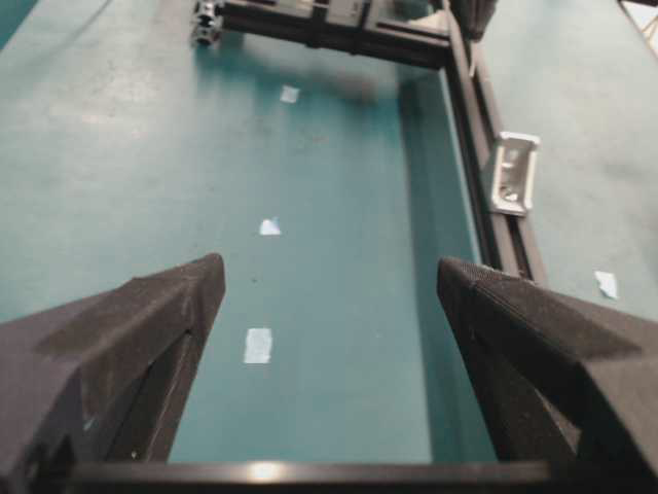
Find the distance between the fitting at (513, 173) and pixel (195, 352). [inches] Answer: 8.6 inches
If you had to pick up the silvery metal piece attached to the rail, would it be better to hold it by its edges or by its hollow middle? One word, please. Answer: Edges
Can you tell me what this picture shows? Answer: A gripper's two dark fingers reach over a worn teal surface with small pale patches on it, with dark metal rails and a silvery metal bracket beyond them.
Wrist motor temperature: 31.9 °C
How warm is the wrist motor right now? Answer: The wrist motor is at 31.9 °C.
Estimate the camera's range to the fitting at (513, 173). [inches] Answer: 12.6 inches
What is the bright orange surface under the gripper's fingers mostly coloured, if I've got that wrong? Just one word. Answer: Teal
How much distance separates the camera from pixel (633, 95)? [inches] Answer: 19.7 inches
